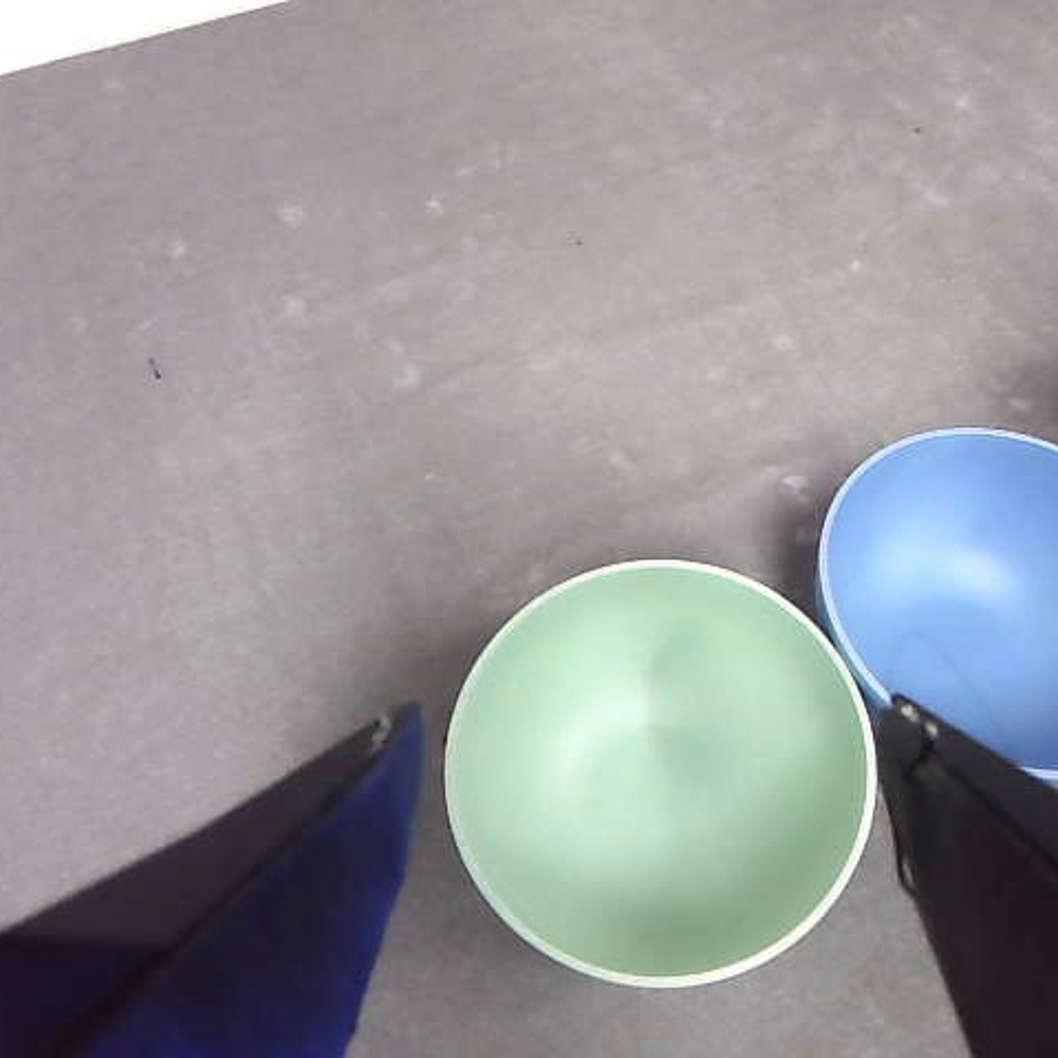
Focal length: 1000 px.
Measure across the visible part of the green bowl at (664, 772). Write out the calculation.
Real span ≈ 15.1 cm
Opposite edges: (660, 560), (660, 986)
Span in pixels = 986 − 560 = 426 px
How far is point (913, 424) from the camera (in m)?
0.517
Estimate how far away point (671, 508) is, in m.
0.490
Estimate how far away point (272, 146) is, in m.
0.622
